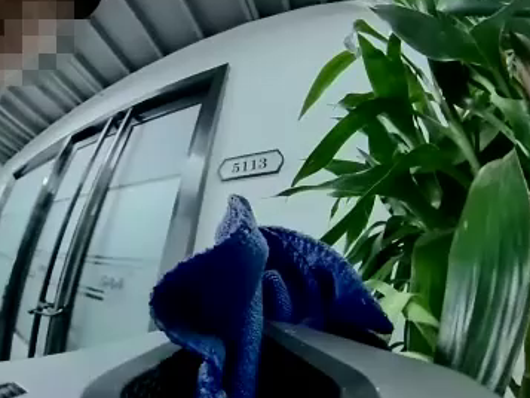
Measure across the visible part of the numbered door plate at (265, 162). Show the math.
Actual size: about 26.0 cm
Edge pixels: (218, 171), (283, 160)
Size in pixels = sqrt((283 - 218)^2 + (171 - 160)^2) = 66 px
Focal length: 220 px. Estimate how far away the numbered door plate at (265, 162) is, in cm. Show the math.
Depth = focal length * actual size / size in pixels = 220 * 26.0 / 66 = 86.7 cm
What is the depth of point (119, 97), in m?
1.871
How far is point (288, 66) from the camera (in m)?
1.063
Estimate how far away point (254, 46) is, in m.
1.305
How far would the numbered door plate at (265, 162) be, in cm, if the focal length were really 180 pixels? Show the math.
Depth = focal length * actual size / size in pixels = 180 * 26.0 / 66 = 70.9 cm
